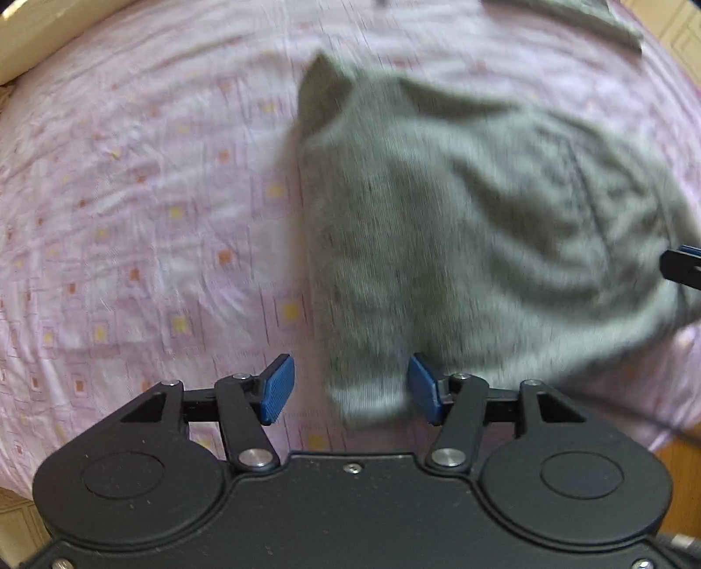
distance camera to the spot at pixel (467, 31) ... 10.3 inches
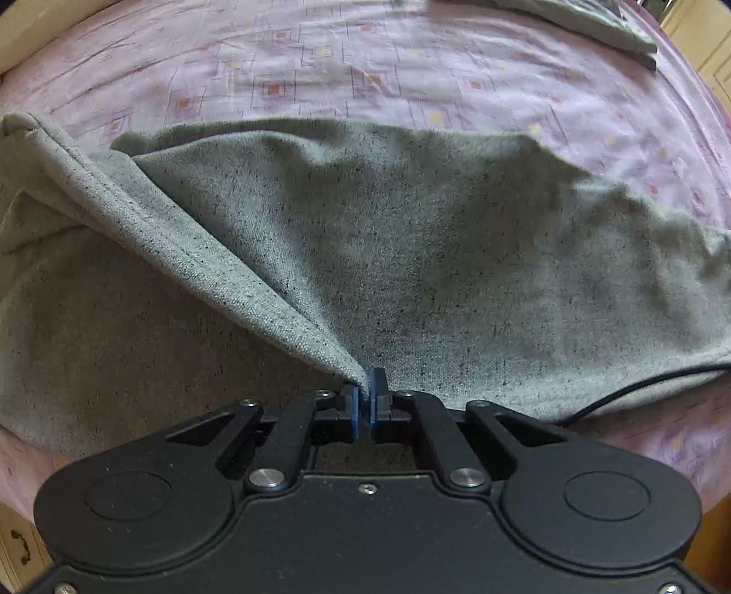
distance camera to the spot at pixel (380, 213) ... 6.8 inches
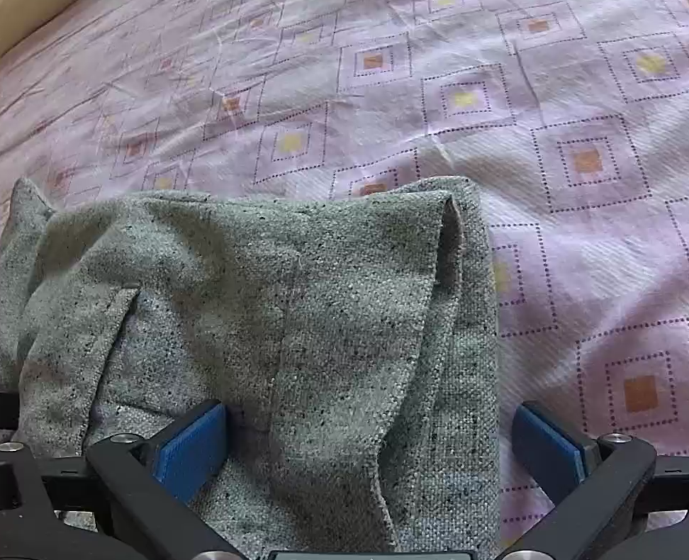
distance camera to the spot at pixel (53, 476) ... 3.1 inches
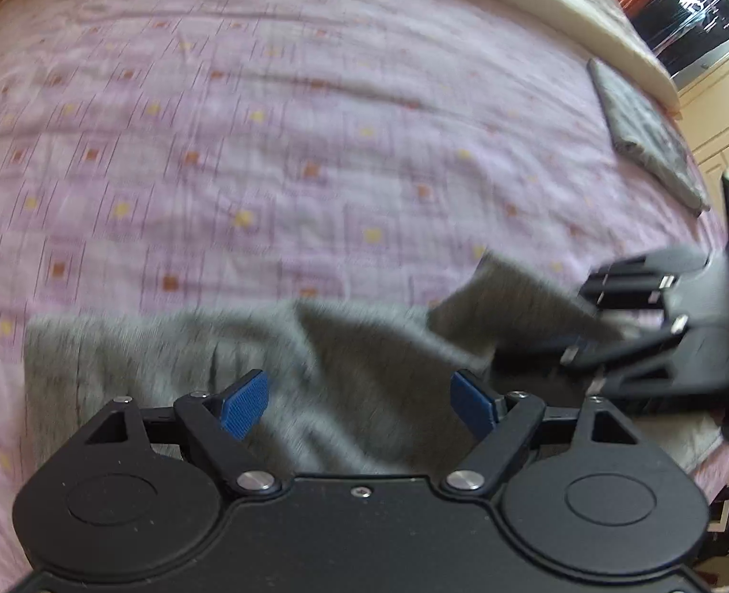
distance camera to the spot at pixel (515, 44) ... 14.7 inches
